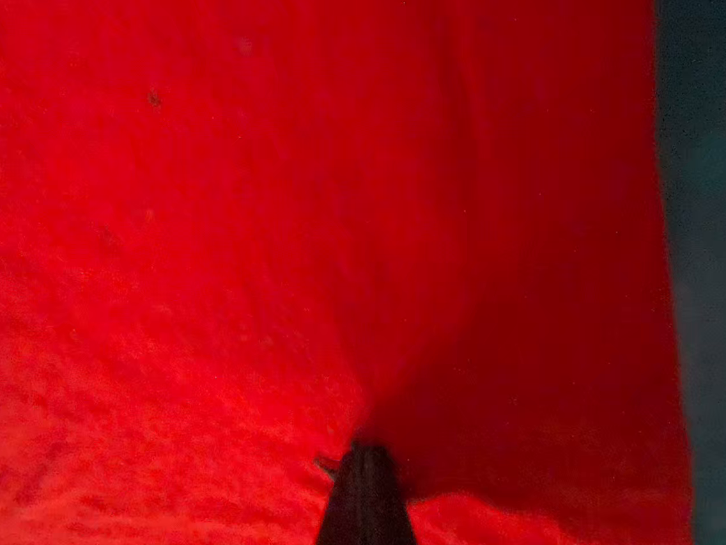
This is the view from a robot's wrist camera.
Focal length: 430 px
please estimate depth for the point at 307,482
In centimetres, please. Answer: 10.5 centimetres
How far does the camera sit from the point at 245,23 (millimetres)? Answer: 62 millimetres
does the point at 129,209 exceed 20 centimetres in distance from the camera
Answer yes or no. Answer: No
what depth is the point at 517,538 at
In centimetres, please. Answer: 9.6 centimetres
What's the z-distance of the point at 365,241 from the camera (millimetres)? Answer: 74 millimetres
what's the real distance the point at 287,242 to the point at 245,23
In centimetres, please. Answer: 3.4 centimetres
